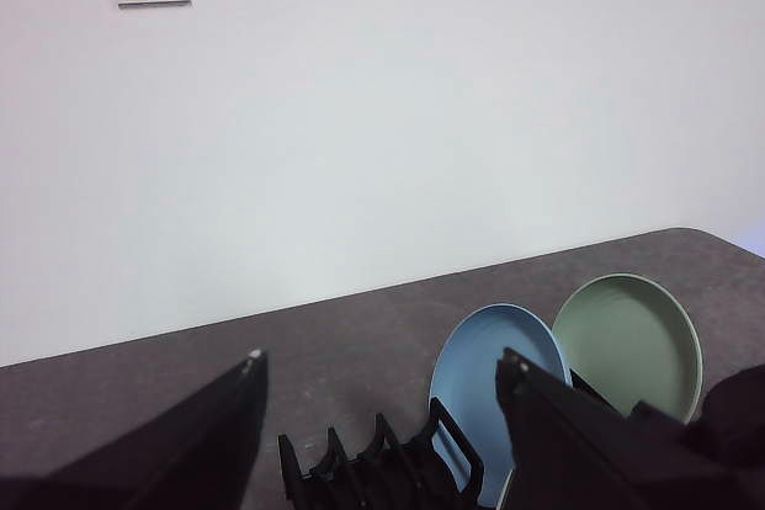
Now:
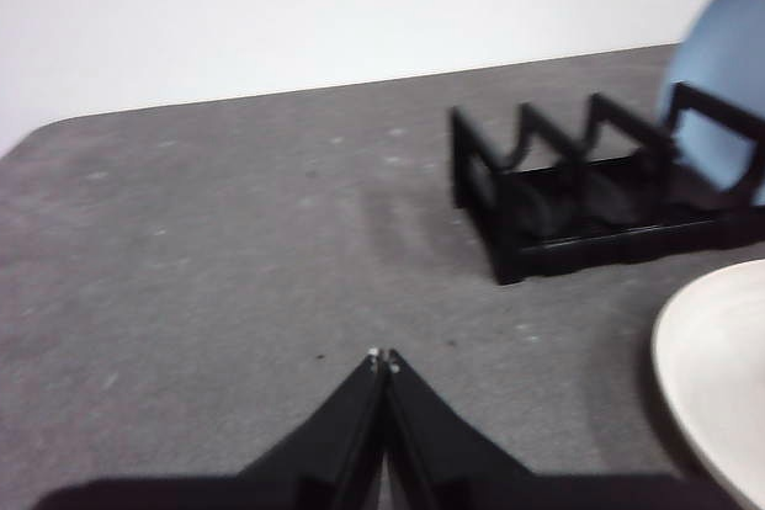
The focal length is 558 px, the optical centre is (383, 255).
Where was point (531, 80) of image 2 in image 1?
[355, 322]
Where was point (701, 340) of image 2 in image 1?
out of view
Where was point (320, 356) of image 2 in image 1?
out of view
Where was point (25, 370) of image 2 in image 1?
out of view
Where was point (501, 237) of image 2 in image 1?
out of view
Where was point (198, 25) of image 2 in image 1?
[67, 293]
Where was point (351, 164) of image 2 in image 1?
hidden
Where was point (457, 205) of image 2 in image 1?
[288, 497]
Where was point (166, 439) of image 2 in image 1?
out of view
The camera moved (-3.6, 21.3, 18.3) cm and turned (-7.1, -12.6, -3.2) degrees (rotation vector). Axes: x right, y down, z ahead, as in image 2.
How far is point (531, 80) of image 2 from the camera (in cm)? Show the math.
Match in image 1: (355, 322)
Lens distortion: small
With the camera's turn undone = (355, 322) rotated by (7.1, 12.6, 3.2) degrees = (477, 254)
Shift in y = 254 - 80 = 174 px
Pixels from centre = 254 - 255 = -1 px
Depth = (focal length * move down - pixels from centre * move ahead) / shift = (558 * 21.3 - (-1) * 18.3) / 174 = (11885.4 - (-18.3)) / 174 = 11903.7 / 174 = 68.4 cm
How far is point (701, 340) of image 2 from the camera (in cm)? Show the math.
Match in image 1: out of view, so can't triangulate
Estimated depth: about 28.2 cm
